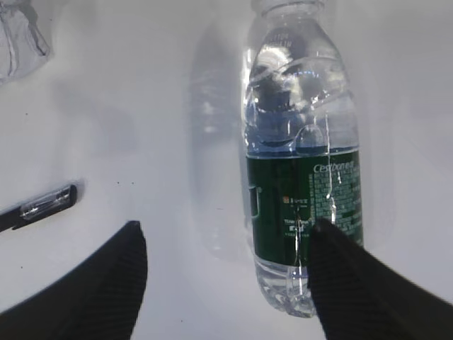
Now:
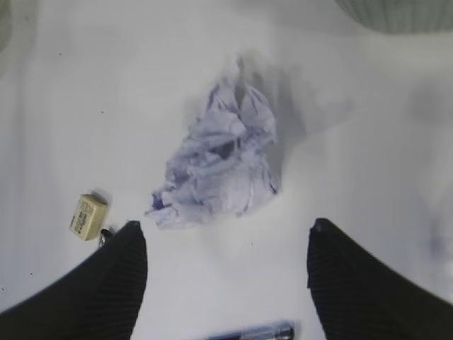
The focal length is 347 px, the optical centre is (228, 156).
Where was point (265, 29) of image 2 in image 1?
out of view
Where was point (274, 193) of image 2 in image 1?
[44, 56]
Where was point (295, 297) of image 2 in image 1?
[77, 161]
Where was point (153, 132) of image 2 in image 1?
out of view
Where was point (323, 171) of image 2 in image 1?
[93, 31]
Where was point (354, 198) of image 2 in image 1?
[125, 56]
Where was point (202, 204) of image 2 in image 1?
out of view
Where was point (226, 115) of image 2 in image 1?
out of view
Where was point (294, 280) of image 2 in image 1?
[75, 144]
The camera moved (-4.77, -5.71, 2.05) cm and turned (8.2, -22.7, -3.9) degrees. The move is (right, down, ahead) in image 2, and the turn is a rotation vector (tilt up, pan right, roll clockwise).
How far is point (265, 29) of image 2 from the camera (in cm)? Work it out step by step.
Match in image 1: out of view, so can't triangulate
Estimated depth: about 24.1 cm
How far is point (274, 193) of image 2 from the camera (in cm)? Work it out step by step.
Match in image 1: (44, 56)
Lens distortion: small
Corrected for the turn = (44, 56) rotated by (-8.2, 22.7, 3.9) degrees = (204, 110)
Disparity in y = 110 - 193 = -83 px
Pixels from centre = 110 - 156 = -46 px
Depth = (focal length * move down - pixels from centre * move ahead) / disparity = (347 * (-5.71) - (-46) * 2.05) / (-83) = (-1981.37 - (-94.3)) / (-83) = -1887.07 / (-83) = 22.7 cm
